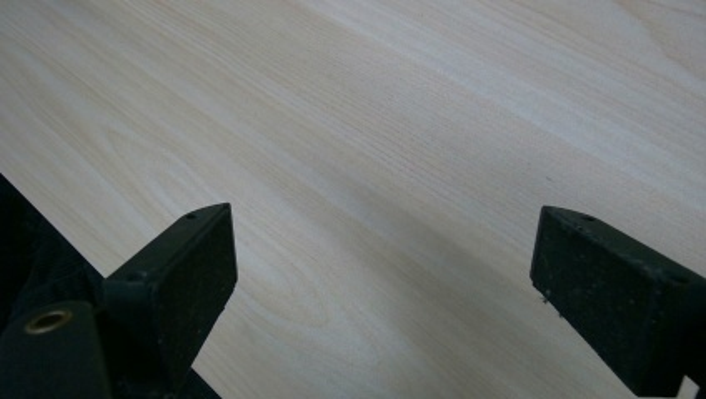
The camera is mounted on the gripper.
Please report the distance between the lens and the worktop seen at (373, 125). I need it in cm.

18.0

